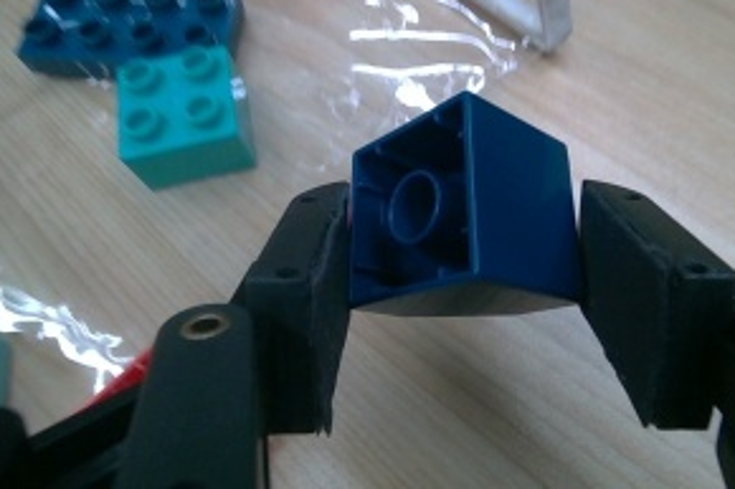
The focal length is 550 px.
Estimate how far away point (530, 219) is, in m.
0.09
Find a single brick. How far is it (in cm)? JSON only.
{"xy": [465, 214], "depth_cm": 8.9}
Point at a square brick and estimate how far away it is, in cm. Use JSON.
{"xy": [183, 115], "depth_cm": 14.7}
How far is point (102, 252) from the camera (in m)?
0.15
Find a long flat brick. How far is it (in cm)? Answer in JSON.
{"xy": [127, 24], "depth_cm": 17.2}
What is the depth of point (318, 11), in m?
0.19
